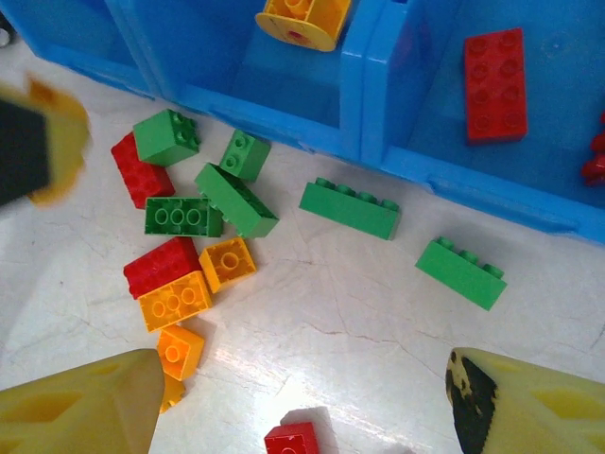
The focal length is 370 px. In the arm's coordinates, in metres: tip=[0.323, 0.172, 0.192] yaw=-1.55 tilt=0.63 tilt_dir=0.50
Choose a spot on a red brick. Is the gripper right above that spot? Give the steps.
Red brick: pixel (493, 83)
Spot straight below the gripper: (384, 299)
Offset right in the picture ≈ 0.073 m
Offset up in the picture ≈ 0.133 m
Picture right, in the arm's axes = (cos(yaw), sin(yaw)) = (cos(-1.55), sin(-1.55)) = (0.021, -1.000)
Picture up, in the arm's axes = (-sin(yaw), cos(yaw)) = (1.000, 0.021)
Move = offset right × picture right + offset up × picture up = 0.073 × (0.021, -1.000) + 0.133 × (1.000, 0.021) = (0.135, -0.070) m
Goal = tip + move = (0.323, 0.172) + (0.135, -0.070) = (0.458, 0.102) m
Length of the move = √(0.135² + (-0.070)²) = 0.152 m
Lined up (within 0.02 m)? 0.152 ≥ 0.02, so no
